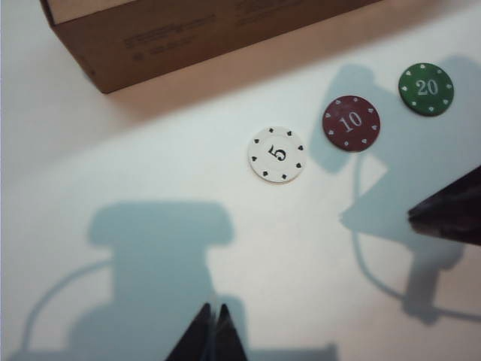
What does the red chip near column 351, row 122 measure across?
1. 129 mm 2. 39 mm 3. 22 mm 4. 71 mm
2
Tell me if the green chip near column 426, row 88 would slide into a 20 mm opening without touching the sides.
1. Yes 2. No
2
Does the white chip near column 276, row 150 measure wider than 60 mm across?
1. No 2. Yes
1
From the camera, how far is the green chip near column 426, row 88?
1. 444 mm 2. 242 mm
2
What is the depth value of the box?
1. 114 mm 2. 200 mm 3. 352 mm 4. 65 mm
2
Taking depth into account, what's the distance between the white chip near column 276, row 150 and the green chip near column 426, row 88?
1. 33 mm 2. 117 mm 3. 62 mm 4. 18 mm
2
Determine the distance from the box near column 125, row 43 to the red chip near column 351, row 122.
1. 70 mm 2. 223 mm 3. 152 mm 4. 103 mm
3
